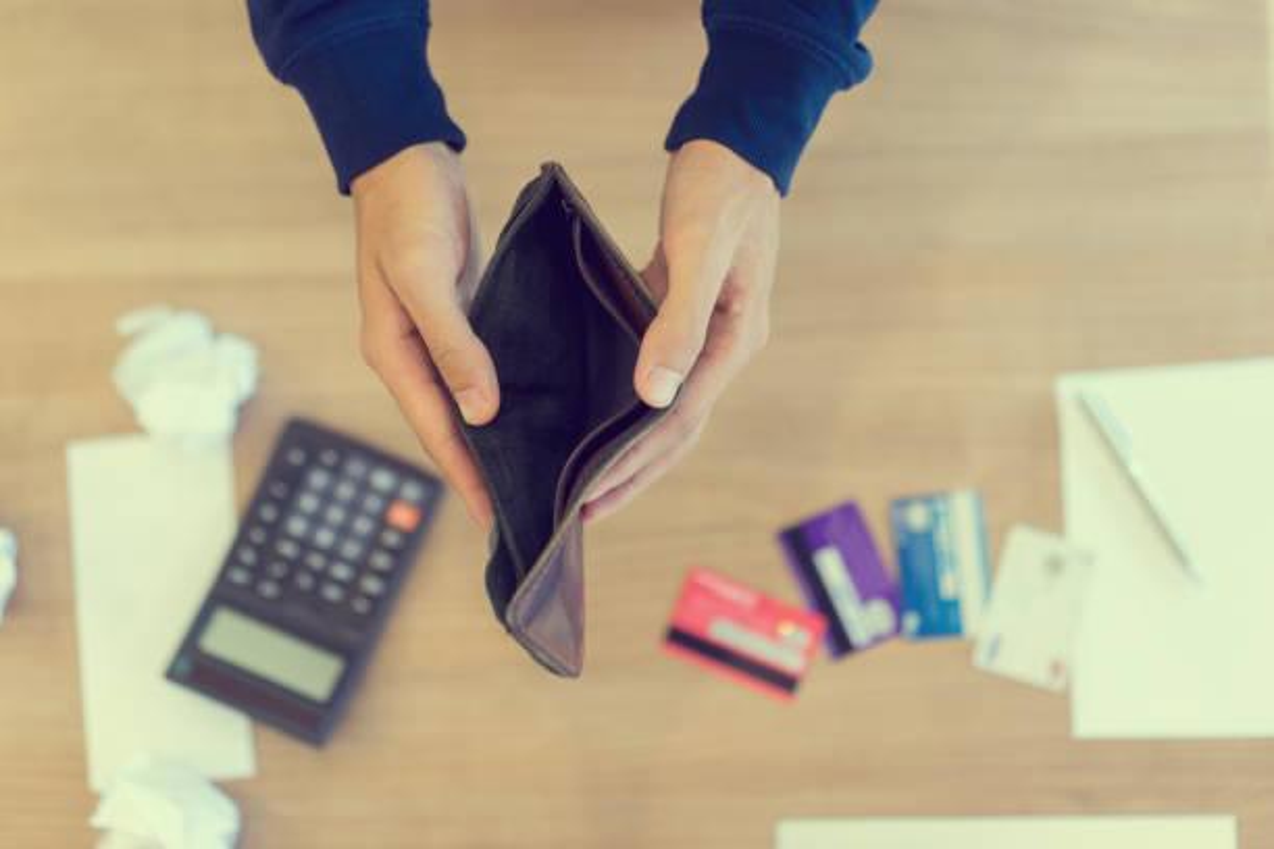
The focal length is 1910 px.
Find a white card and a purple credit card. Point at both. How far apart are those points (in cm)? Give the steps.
White card: at (150, 602), depth ≈ 108.7 cm
Purple credit card: at (844, 577), depth ≈ 108.1 cm
Gap in the image plane ≈ 39.4 cm
Depth gap = 108.7 - 108.1 = 0.6 cm
Total distance = √(gap in the image plane² + depth gap²) = √(39.4² + 0.6²) = 39.4 cm
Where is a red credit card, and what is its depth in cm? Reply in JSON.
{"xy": [744, 633], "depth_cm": 108.0}
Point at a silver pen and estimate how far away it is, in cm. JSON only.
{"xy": [1133, 471], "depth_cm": 107.2}
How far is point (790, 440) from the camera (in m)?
1.087
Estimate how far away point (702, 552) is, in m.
1.086
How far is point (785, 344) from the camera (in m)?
1.087
